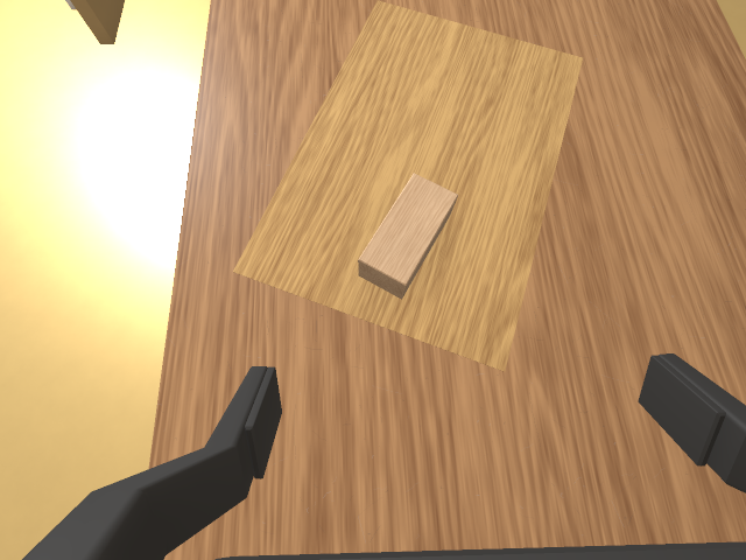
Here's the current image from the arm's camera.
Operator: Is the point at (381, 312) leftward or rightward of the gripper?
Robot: left
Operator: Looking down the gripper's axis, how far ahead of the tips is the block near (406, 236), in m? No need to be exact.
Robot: 0.20 meters
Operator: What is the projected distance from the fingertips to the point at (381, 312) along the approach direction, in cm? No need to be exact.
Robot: 20 centimeters
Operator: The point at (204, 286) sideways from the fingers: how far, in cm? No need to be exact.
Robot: left: 16 centimeters
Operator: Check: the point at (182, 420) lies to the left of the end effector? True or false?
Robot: true
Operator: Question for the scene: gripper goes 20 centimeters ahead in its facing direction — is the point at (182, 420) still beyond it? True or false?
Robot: false
